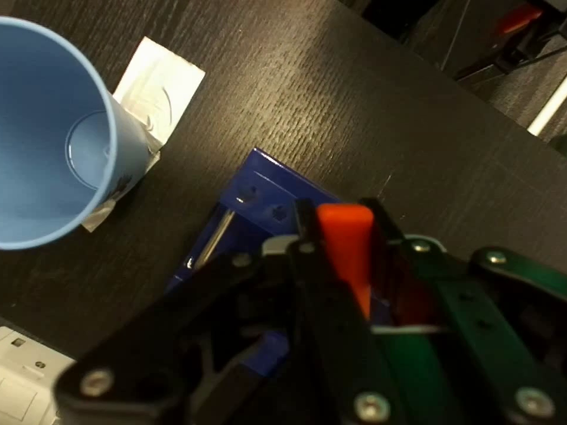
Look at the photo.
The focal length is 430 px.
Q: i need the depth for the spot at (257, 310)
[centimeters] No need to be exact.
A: 13 cm
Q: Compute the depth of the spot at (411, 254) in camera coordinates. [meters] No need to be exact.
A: 0.13 m
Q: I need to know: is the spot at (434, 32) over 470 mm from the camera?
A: yes
